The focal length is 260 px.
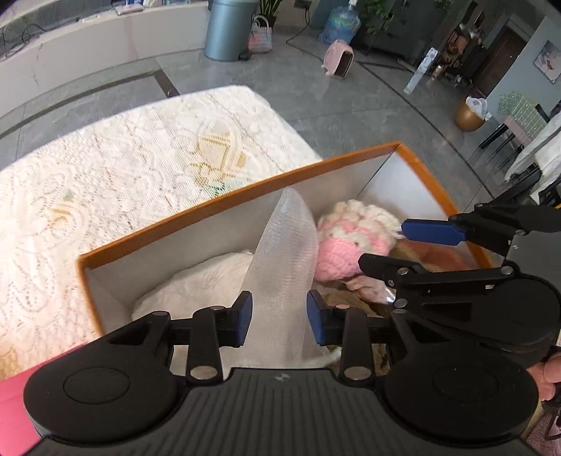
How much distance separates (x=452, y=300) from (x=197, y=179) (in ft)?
0.877

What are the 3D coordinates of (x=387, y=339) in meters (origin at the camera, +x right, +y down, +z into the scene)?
(0.041, 0.040, 0.088)

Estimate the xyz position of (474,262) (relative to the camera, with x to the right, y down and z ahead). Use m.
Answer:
(0.192, 0.029, 0.206)

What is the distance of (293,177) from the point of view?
17.6cm

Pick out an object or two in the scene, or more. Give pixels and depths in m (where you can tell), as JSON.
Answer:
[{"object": "clear bubble-wrap sheet", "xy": [281, 263]}, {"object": "cream lace cloth", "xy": [140, 175]}, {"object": "orange-rimmed white box", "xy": [245, 196], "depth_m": 0.158}]

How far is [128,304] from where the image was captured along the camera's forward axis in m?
0.177

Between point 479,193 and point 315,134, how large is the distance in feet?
3.944

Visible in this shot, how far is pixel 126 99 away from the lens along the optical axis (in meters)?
0.897

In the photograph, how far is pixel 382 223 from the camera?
232 mm

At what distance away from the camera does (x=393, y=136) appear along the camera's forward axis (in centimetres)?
128.1

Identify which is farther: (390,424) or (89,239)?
(89,239)

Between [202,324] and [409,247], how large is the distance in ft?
0.714

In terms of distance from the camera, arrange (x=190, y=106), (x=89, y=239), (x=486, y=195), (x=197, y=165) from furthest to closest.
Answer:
(x=486, y=195), (x=190, y=106), (x=197, y=165), (x=89, y=239)

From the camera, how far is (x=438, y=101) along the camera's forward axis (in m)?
2.029

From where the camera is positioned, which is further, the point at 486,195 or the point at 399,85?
the point at 399,85

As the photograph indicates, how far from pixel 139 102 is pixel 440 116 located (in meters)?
2.220

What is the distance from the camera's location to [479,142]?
1860 mm

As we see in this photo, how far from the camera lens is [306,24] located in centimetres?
169.8
